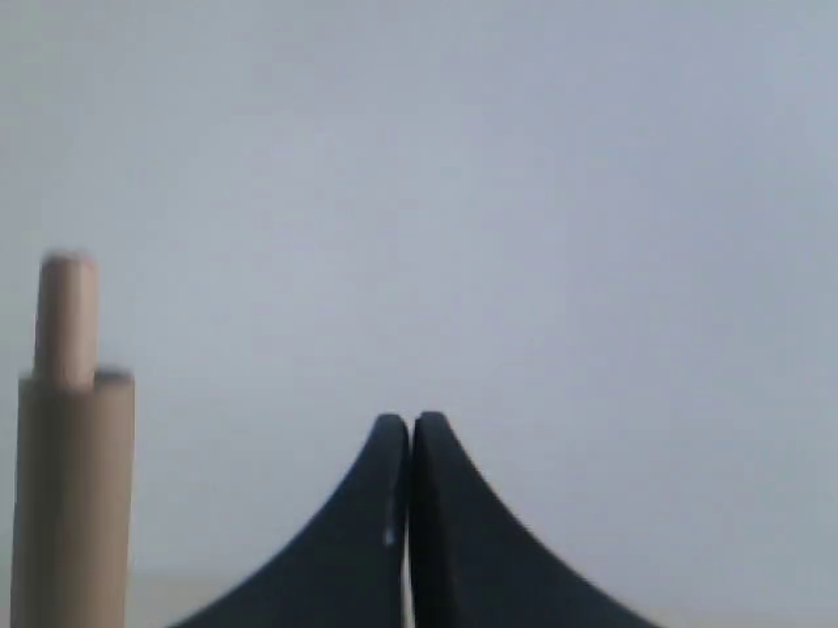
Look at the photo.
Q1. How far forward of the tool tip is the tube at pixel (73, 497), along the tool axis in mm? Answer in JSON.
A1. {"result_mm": 141}

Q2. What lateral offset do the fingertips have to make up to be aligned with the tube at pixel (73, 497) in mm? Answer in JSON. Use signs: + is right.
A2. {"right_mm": -151}

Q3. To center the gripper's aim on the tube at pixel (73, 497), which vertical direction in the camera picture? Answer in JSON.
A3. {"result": "down"}

